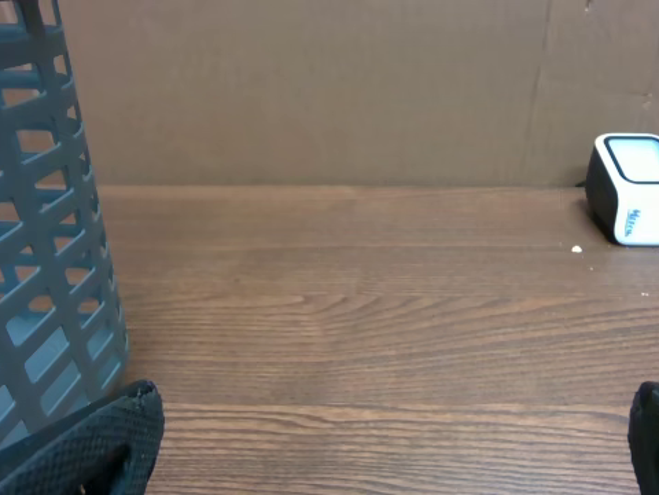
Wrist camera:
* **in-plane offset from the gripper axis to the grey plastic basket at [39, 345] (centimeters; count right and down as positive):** (-15.8, 5.5)
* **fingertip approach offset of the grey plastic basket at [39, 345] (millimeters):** 89
